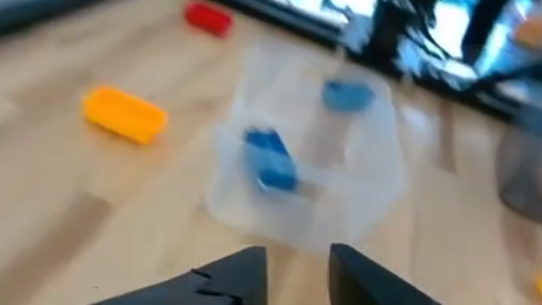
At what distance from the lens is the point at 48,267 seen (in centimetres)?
27.0

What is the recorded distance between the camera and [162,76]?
1.635 feet

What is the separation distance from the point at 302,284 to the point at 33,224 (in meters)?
0.192

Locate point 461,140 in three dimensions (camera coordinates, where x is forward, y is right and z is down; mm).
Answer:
(597, 250, -16)

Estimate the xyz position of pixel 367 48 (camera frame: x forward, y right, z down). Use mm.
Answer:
(693, 145, -155)

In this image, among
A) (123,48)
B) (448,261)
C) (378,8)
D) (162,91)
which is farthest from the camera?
(378,8)

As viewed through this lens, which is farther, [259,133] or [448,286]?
[259,133]

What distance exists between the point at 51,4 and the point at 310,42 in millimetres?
371

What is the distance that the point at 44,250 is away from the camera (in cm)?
27.9

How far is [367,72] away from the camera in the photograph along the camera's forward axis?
0.690 metres

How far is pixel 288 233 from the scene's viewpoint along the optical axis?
359 millimetres

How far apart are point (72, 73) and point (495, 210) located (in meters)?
0.465

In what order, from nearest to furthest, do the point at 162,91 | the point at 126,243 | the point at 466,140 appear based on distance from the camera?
the point at 126,243 < the point at 162,91 < the point at 466,140

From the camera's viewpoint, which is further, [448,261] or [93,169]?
[448,261]

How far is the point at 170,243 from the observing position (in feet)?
1.034

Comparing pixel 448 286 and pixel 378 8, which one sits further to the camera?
pixel 378 8

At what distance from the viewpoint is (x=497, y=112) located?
27.08 inches

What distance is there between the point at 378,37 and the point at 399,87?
0.082 metres

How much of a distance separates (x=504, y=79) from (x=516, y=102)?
0.051 metres

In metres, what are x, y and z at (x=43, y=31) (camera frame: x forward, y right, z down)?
(0.500, -0.254, -0.135)

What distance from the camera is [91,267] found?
11.02 inches

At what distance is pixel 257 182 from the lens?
39.2 centimetres

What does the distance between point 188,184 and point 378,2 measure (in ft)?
1.501
